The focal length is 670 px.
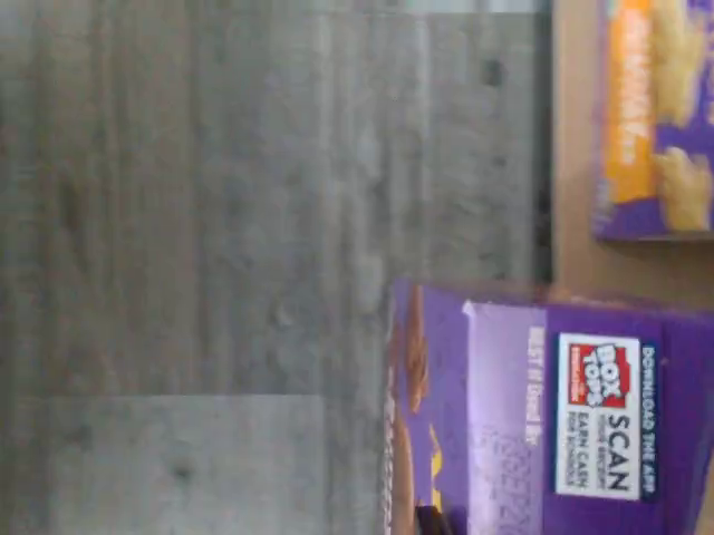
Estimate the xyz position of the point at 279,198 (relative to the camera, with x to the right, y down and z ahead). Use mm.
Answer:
(-57, -53, 443)

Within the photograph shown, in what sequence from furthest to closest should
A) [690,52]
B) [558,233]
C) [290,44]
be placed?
1. [290,44]
2. [558,233]
3. [690,52]

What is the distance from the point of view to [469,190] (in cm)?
44.1

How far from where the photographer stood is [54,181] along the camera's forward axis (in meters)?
0.444

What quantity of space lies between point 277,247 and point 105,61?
16.3 cm

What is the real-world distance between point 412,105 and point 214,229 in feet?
0.502

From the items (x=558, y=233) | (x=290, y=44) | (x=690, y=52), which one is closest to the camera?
(x=690, y=52)

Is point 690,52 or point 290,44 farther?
point 290,44

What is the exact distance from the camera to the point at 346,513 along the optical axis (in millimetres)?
451

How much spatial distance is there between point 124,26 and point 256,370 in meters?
0.240

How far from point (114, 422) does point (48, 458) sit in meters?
0.051

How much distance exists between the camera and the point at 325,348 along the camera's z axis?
0.447 metres

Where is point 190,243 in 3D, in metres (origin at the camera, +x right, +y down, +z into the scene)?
(-0.116, -0.024, 0.444)

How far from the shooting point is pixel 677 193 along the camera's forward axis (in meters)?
0.265

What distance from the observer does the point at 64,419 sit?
451 millimetres

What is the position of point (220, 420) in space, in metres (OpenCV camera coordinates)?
(-0.098, 0.094, 0.450)

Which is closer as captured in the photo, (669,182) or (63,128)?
(669,182)

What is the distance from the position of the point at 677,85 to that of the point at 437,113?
0.195 metres

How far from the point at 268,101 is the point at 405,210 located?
0.374 ft

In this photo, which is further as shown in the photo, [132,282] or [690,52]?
[132,282]

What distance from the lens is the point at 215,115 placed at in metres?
0.441

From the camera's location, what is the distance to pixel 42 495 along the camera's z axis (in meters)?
0.454

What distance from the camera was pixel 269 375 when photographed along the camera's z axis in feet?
1.469
